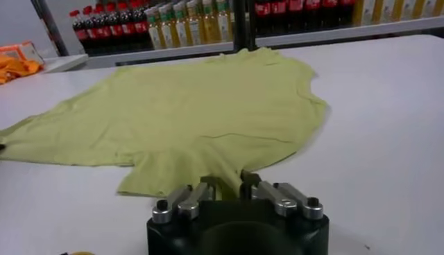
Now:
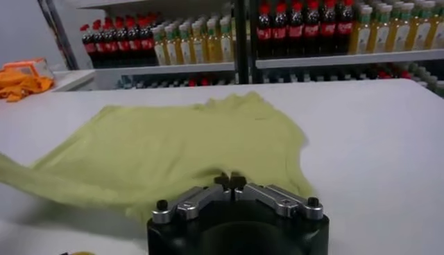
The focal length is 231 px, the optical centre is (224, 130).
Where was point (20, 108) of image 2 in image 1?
[5, 89]
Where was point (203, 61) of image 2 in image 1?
[200, 42]
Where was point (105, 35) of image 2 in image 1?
[96, 20]
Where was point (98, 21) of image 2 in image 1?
[89, 6]
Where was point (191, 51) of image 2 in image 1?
[187, 32]
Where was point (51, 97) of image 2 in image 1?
[40, 78]
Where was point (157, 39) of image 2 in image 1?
[151, 22]
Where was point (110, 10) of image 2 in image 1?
out of view
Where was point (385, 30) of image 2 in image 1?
out of view
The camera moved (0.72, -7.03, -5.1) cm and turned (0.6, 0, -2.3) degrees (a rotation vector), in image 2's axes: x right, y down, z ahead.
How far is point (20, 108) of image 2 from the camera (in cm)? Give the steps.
Same point in image 1: (5, 89)
Lens distortion: small
With the camera's turn undone = (5, 89) rotated by (-0.6, 0, 2.3) degrees = (7, 83)
Disparity in y = 83 - 108 = -25 px
Pixels from centre = 83 - 130 = -47 px
Depth = (focal length * move down - pixels from centre * move ahead) / disparity = (231 * (-7.03) - (-47) * (-5.1)) / (-25) = (-1623.93 - 239.7) / (-25) = -1863.63 / (-25) = 74.5 cm
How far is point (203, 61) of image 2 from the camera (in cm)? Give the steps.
Same point in image 1: (200, 42)
Lens distortion: small
With the camera's turn undone = (200, 42) rotated by (-0.6, 0, 2.3) degrees = (204, 44)
Disparity in y = 44 - 61 = -17 px
Pixels from centre = 44 - 130 = -86 px
Depth = (focal length * move down - pixels from centre * move ahead) / disparity = (231 * (-7.03) - (-86) * (-5.1)) / (-17) = (-1623.93 - 438.6) / (-17) = -2062.53 / (-17) = 121.3 cm
